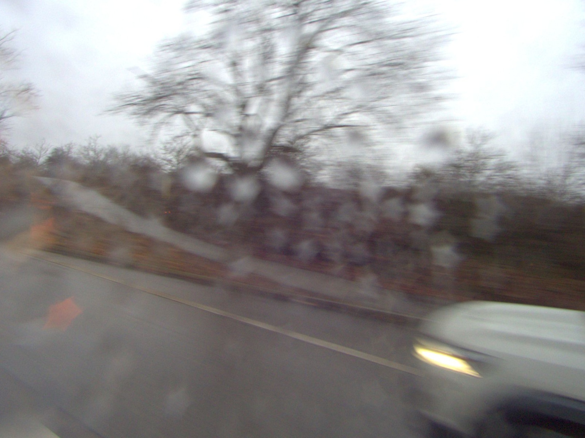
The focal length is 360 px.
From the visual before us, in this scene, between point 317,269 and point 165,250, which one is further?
point 317,269

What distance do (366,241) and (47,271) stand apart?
8.70 meters

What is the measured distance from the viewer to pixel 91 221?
1253cm

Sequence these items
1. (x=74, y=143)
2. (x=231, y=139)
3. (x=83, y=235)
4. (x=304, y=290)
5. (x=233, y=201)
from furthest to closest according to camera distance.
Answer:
(x=74, y=143) > (x=233, y=201) > (x=231, y=139) > (x=83, y=235) > (x=304, y=290)

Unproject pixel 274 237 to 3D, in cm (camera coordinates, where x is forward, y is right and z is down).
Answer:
(1289, -64, 63)

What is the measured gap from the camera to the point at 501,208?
11.7m

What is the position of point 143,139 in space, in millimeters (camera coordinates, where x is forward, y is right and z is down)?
(16359, -6764, -3454)

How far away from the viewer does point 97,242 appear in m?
10.6

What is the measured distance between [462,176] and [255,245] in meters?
7.79

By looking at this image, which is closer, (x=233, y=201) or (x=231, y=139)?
(x=231, y=139)

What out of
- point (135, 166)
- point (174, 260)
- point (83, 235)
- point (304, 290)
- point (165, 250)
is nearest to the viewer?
point (304, 290)

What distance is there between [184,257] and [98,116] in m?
6.72

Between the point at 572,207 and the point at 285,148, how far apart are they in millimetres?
9956

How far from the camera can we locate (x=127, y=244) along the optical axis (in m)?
10.4

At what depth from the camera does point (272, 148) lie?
14173 millimetres

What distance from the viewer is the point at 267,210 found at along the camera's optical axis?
49.7ft

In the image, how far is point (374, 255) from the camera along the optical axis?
36.2ft

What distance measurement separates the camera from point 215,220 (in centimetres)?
1432

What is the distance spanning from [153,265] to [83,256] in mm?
2340

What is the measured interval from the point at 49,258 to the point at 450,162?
12.2 meters

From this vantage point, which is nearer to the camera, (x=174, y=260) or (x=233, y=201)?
(x=174, y=260)

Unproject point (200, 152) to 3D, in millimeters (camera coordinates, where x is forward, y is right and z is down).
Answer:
(15811, -4051, -2791)

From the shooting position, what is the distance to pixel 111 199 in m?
19.2
